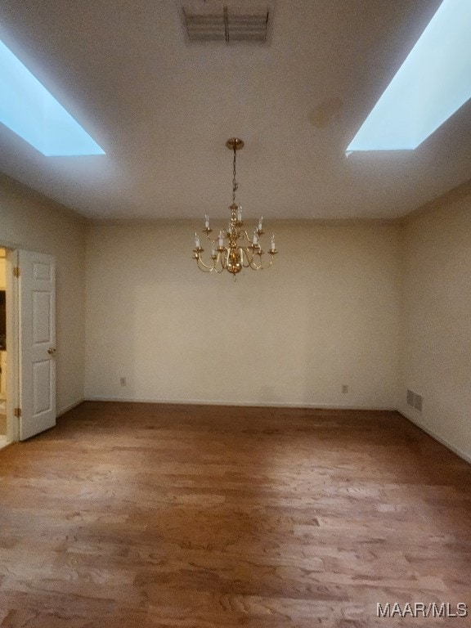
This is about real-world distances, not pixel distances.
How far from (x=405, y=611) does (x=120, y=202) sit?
4373 mm

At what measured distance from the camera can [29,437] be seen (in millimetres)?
3266

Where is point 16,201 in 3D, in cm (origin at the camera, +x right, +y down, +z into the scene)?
(-244, -126, 311)

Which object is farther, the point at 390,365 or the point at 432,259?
the point at 390,365

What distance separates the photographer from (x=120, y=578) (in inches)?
63.8

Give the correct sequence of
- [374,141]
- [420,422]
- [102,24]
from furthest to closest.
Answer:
1. [420,422]
2. [374,141]
3. [102,24]

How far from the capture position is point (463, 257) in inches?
119

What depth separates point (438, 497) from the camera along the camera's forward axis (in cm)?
236

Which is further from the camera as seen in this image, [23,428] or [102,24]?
[23,428]

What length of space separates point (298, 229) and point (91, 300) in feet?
11.6

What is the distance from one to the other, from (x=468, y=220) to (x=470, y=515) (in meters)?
2.76

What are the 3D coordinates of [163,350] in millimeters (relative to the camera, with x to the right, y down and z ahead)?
(-1155, 587, 4484)

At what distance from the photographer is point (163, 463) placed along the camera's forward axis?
2.81 metres

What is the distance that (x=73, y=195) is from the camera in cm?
334

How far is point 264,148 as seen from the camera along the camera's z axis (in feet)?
7.32

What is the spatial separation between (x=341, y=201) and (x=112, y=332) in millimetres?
3879

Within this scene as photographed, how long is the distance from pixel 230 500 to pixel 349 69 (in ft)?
9.95

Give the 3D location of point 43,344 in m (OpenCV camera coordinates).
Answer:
(-2.36, 0.38, 3.42)

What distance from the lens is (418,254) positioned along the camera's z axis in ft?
12.7

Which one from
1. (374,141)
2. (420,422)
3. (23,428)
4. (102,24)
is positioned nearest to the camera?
(102,24)

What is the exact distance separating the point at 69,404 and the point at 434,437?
5.04 m

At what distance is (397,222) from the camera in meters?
4.25

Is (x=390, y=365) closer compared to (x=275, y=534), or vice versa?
(x=275, y=534)
